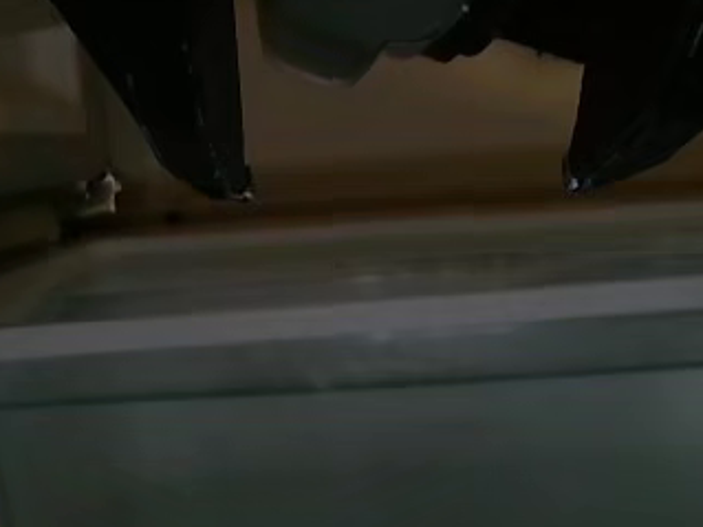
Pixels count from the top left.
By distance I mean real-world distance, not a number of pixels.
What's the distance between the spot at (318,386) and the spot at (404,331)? 3.6 cm
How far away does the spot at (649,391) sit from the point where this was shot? 29.9 cm
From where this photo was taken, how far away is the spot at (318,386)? 29.5 cm
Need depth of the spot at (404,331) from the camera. 28.6 cm
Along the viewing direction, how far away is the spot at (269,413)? 29.7 cm
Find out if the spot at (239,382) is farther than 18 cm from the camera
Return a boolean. True
